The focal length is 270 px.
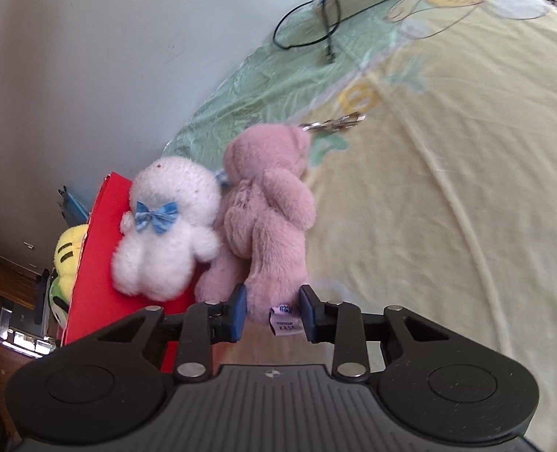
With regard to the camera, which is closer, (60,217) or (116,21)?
(116,21)

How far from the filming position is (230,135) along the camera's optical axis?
368 millimetres

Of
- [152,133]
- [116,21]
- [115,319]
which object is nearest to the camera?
[115,319]

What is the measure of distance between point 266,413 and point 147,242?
175 millimetres

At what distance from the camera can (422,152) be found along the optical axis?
5.66 inches

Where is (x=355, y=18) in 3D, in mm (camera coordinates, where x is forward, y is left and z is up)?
(250, -95, 252)

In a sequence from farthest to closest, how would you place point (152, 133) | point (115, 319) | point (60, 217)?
1. point (60, 217)
2. point (152, 133)
3. point (115, 319)

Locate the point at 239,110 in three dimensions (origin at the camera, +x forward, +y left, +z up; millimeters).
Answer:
(381, 58, 173)

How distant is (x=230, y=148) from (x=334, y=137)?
8.3 centimetres

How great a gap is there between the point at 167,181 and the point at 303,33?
318 mm

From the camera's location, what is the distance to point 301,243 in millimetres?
159

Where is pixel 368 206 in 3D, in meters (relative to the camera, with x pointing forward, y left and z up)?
(0.161, -0.055, 0.012)

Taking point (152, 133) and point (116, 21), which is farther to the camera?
point (152, 133)

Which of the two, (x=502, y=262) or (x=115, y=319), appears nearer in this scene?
(x=502, y=262)

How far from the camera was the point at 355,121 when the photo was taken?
0.641ft

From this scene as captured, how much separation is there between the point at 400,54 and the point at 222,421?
0.258 meters

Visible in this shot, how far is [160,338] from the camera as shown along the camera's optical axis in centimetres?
7.8

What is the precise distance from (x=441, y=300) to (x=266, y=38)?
0.528m

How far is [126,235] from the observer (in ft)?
0.654

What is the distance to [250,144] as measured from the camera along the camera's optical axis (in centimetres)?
19.2

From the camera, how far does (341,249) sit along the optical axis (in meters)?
0.165

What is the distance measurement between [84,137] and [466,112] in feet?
2.828

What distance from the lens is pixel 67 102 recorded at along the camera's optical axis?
1.654ft
